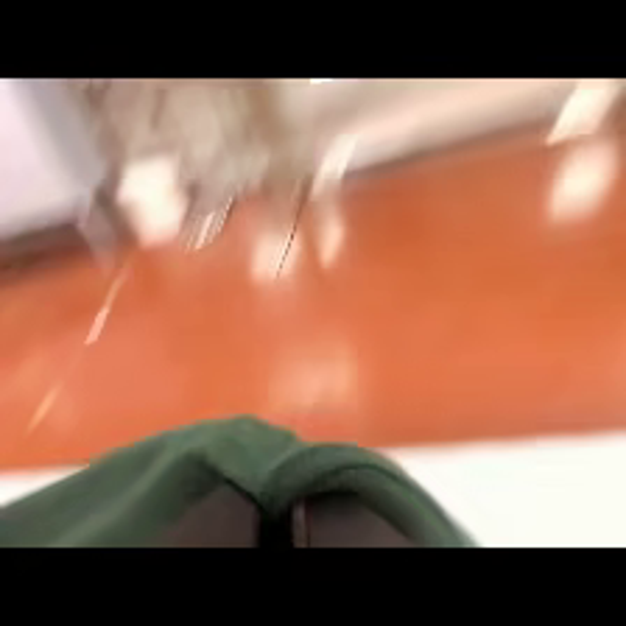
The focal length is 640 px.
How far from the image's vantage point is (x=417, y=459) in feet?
2.470
